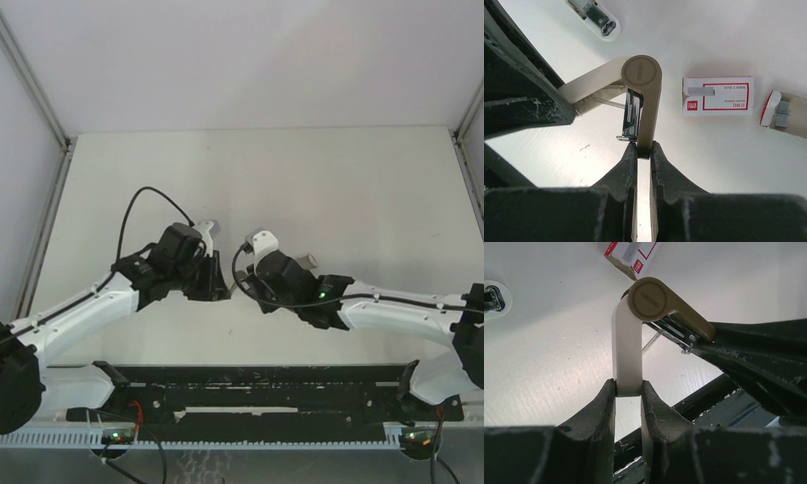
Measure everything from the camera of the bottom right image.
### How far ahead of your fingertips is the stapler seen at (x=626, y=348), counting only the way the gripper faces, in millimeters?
Roughly 8mm.

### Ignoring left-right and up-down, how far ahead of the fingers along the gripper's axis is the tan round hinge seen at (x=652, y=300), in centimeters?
Roughly 2.9cm.

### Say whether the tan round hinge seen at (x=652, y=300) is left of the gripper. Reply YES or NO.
NO.

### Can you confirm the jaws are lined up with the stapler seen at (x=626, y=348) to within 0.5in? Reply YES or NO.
NO.

